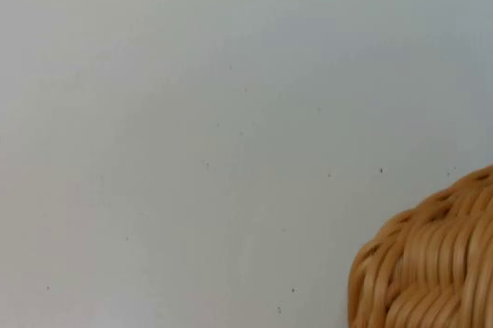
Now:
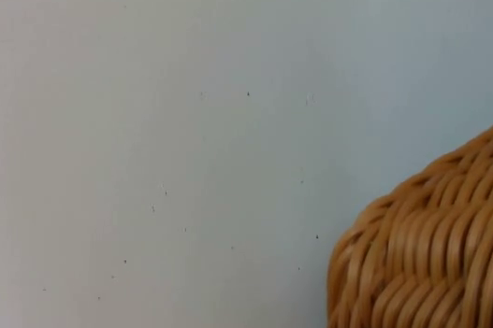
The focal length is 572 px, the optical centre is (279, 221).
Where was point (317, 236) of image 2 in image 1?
out of view
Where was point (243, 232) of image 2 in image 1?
out of view
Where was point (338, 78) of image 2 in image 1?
[486, 151]
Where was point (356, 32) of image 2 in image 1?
out of view
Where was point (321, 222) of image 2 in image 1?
hidden
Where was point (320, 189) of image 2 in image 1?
hidden
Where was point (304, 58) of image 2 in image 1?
[446, 132]
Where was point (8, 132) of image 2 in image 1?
[128, 243]
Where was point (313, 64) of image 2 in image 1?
[457, 137]
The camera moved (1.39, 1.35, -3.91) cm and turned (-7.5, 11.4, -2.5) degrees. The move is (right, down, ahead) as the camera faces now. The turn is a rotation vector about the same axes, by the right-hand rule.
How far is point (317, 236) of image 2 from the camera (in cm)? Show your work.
Match in image 1: out of view, so can't triangulate
Depth ≈ 35.0 cm
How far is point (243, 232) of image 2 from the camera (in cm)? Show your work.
Match in image 1: out of view, so can't triangulate
Depth ≈ 30.4 cm
